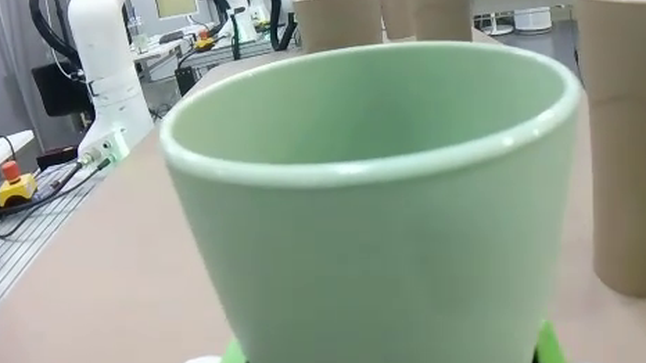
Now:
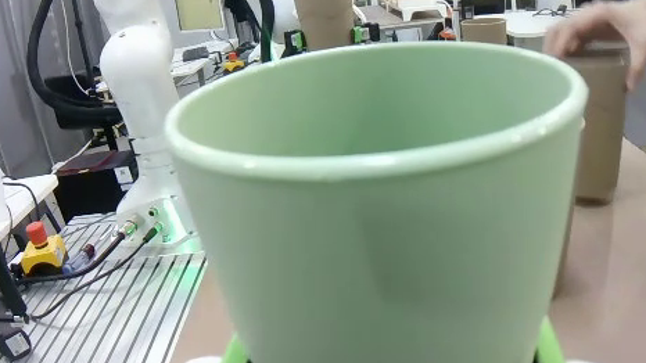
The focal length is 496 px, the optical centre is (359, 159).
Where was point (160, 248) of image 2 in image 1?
[111, 174]
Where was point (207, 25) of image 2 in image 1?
[183, 10]
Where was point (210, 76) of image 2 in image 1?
[183, 55]
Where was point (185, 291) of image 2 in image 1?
hidden
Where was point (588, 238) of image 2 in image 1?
hidden
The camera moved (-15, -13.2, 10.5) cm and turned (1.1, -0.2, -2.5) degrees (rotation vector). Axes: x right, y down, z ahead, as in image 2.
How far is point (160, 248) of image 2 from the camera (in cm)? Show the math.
Same point in image 1: (111, 174)
Lens distortion: too large to triangulate
Depth by eye ≈ 83.8 cm
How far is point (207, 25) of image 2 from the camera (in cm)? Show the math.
Same point in image 1: (183, 10)
Lens distortion: too large to triangulate
Depth by eye ≈ 308.1 cm
